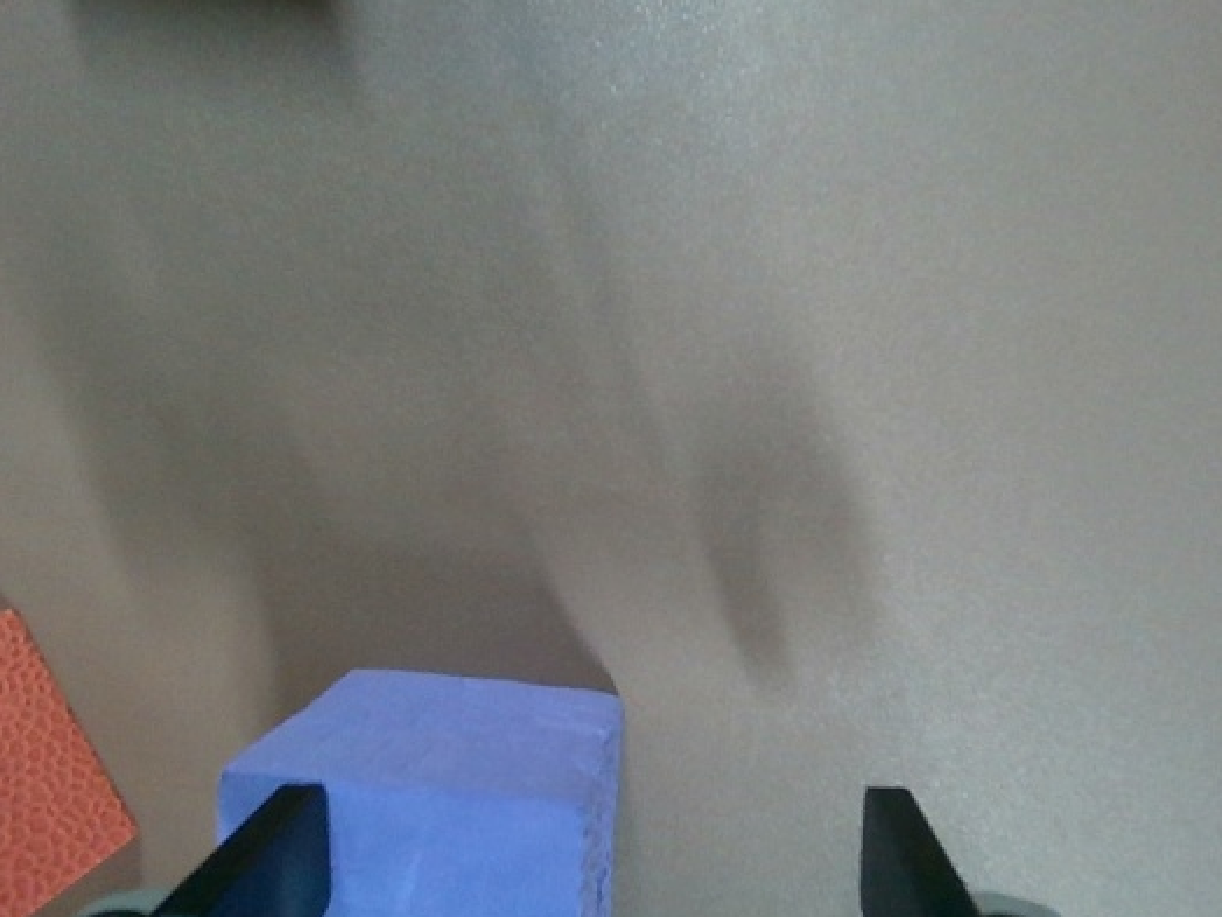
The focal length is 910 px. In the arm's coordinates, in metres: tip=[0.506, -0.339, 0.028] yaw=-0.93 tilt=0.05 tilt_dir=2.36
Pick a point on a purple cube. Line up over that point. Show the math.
Purple cube: at (427, 855)
Where the gripper would land: (599, 832)
Offset right in the image: about -0.025 m
Offset up in the image: about 0.007 m, ignoring height (the point only appears below the landing spot because of the viewpoint)
Image right, in the arm's axes = (cos(yaw), sin(yaw)) = (cos(-0.93), sin(-0.93)) = (0.598, -0.802)
Image up, in the arm's axes = (-sin(yaw), cos(yaw)) = (0.802, 0.598)
Move = offset right * image right + offset up * image up = -0.025 * (0.598, -0.802) + 0.007 * (0.802, 0.598) = (-0.009, 0.024) m
Goal = tip + move = (0.506, -0.339) + (-0.009, 0.024) = (0.497, -0.315) m
Length of the move = sqrt((-0.009)^2 + 0.024^2) = 0.026 m
Already lined up (within 0.02 m)? 0.026 >= 0.02, so no
